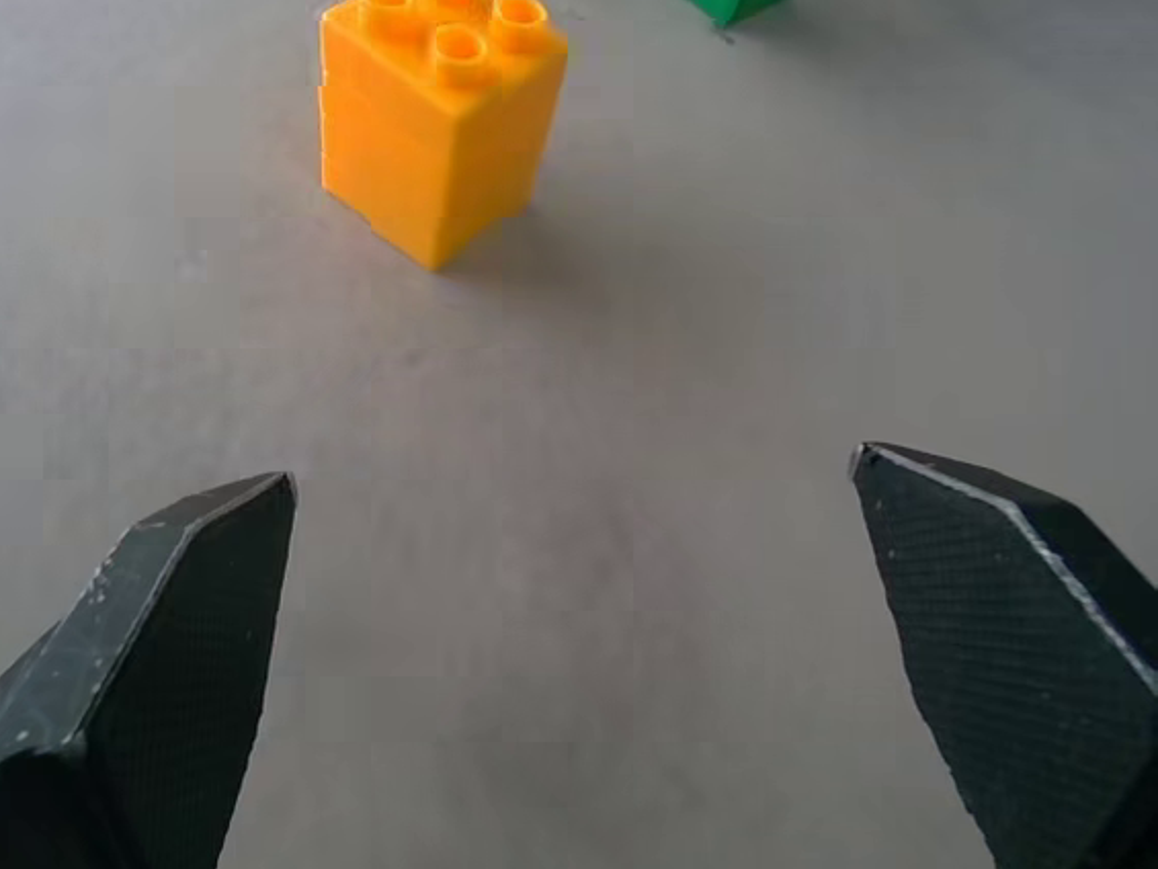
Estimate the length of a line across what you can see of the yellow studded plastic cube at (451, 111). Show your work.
Physical size ≈ 4.1 cm
Opposite edges: (320, 111), (554, 111)
Apparent size = 554 - 320 = 234 px
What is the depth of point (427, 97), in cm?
12.6
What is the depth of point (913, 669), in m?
0.088
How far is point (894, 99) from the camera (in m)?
0.200
